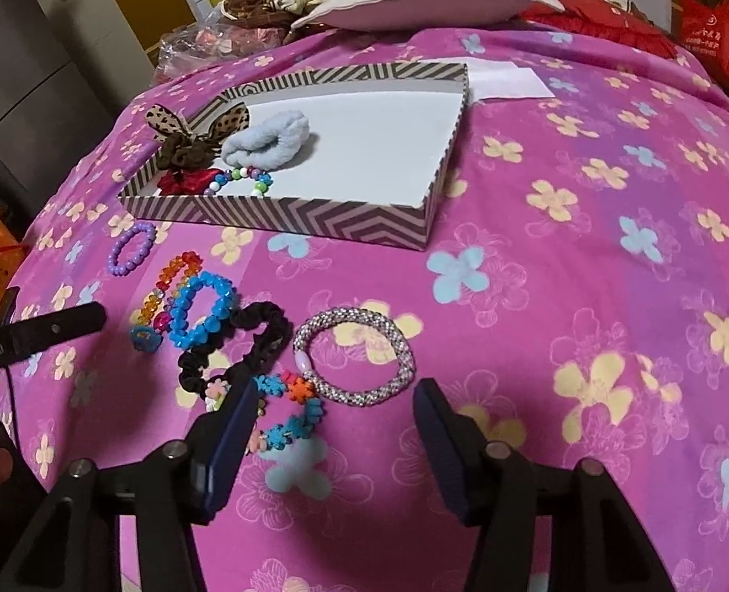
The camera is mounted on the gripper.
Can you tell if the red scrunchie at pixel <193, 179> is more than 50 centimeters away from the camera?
no
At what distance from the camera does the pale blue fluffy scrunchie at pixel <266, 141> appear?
The depth is 26.3 centimeters.
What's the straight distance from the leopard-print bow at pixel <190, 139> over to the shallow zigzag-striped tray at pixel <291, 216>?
Approximately 21.7 centimeters.
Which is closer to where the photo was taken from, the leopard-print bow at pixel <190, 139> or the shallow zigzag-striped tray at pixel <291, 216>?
The shallow zigzag-striped tray is closer to the camera.
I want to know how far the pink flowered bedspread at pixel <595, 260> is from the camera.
Roughly 17.1 centimeters from the viewpoint.
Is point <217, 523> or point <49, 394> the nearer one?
Point <217, 523>, it seems.
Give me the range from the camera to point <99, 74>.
Close to 103.6 centimeters.
